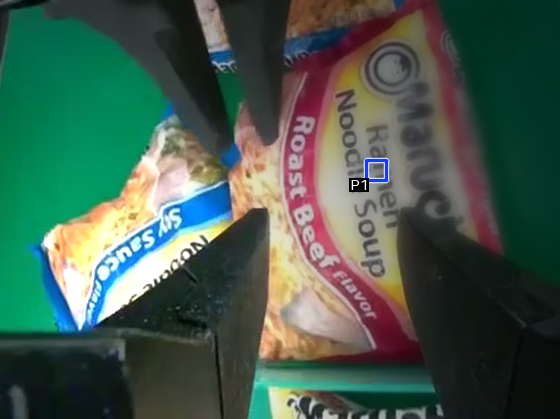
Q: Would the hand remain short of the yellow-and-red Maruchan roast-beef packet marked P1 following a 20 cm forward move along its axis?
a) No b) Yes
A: a) No
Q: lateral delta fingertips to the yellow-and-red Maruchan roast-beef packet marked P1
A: 1.8 cm to the right
